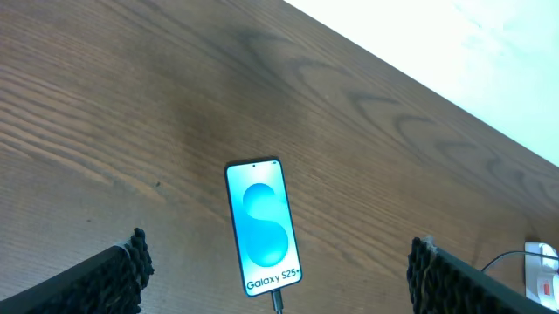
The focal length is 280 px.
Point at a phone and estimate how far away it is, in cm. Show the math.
Position in the image: (257, 191)
Edges: (250, 160), (274, 289)
Size in the image = √((274 − 250)² + (289 − 160)²) = 131 px
Physical size ≈ 15.8 cm
Depth = focal length × physical size / size in the image = 280 × 15.8 / 131 = 33.8 cm
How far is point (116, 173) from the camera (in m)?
0.307
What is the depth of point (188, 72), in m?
0.362
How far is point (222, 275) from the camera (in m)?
0.326
